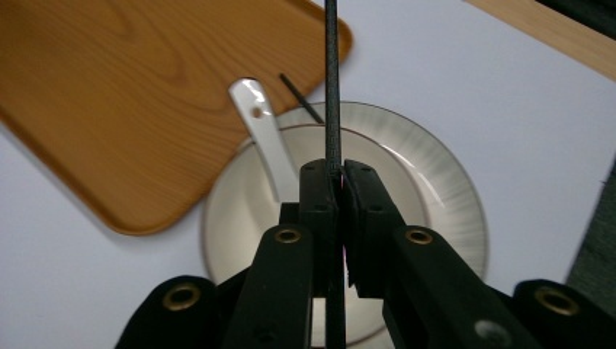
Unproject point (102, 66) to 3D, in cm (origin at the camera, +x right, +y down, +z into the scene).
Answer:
(-18.0, -9.6, 27.5)

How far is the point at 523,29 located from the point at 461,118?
0.540ft

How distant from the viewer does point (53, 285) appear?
204mm

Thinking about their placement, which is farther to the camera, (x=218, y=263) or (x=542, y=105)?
(x=542, y=105)

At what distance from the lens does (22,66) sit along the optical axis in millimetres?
270

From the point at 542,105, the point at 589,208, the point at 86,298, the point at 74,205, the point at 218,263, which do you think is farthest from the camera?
the point at 542,105

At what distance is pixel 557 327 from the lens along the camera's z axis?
0.052 m

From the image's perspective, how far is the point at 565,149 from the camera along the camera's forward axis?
0.276 meters

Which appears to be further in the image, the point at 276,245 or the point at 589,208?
the point at 589,208

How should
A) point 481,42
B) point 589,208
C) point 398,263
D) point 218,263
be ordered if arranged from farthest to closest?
point 481,42, point 589,208, point 218,263, point 398,263

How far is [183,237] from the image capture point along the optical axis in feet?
0.724

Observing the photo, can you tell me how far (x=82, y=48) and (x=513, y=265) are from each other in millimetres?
401

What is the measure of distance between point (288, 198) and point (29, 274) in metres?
0.181

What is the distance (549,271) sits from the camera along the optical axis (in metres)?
0.231

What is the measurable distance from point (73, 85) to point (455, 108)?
13.13 inches

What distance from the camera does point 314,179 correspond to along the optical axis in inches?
3.63

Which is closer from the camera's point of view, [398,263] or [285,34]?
[398,263]

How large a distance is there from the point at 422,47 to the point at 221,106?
20.5 centimetres

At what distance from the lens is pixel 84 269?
209mm

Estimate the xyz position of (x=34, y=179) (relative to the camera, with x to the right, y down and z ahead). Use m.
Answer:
(-0.202, 0.003, 0.232)

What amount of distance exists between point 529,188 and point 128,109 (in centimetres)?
33.6

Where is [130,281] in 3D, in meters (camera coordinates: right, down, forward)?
(-0.117, 0.070, 0.207)

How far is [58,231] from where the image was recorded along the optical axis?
8.58 inches
